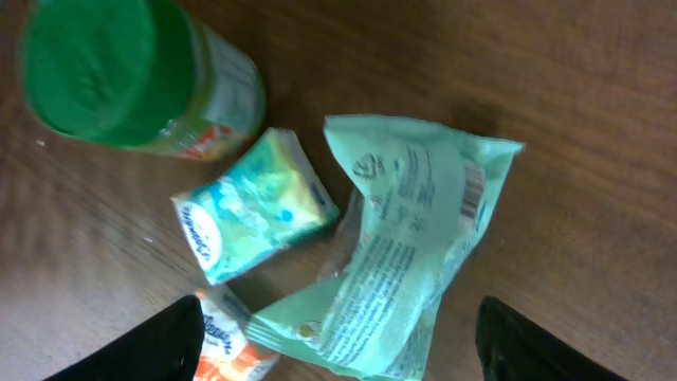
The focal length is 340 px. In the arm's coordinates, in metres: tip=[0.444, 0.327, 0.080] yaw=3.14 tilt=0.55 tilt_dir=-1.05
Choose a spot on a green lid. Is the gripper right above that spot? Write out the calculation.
Green lid: at (109, 61)
Spot straight below the gripper: (360, 289)
Offset right in the image ≈ -0.085 m
Offset up in the image ≈ 0.082 m
Image right, in the arm's axes = (cos(yaw), sin(yaw)) = (cos(3.14), sin(3.14)) = (-1.000, 0.002)
Image up, in the arm's axes = (-sin(yaw), cos(yaw)) = (-0.002, -1.000)
Move = offset right × image right + offset up × image up = -0.085 × (-1.000, 0.002) + 0.082 × (-0.002, -1.000) = (0.085, -0.082) m
New position = tip + move = (0.444, 0.327) + (0.085, -0.082) = (0.529, 0.245) m
Length of the move = √(0.085² + (-0.082)²) = 0.118 m
Lined up (within 0.02 m)? 0.118 ≥ 0.02, so no
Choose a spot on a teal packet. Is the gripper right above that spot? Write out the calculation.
Teal packet: at (252, 212)
Spot straight below the gripper: (360, 289)
Offset right in the image ≈ -0.057 m
Offset up in the image ≈ 0.027 m
Image right, in the arm's axes = (cos(yaw), sin(yaw)) = (cos(3.14), sin(3.14)) = (-1.000, 0.002)
Image up, in the arm's axes = (-sin(yaw), cos(yaw)) = (-0.002, -1.000)
Move = offset right × image right + offset up × image up = -0.057 × (-1.000, 0.002) + 0.027 × (-0.002, -1.000) = (0.057, -0.027) m
New position = tip + move = (0.444, 0.327) + (0.057, -0.027) = (0.501, 0.300) m
Length of the move = √(0.057² + (-0.027)²) = 0.063 m
Lined up (within 0.02 m)? 0.063 ≥ 0.02, so no
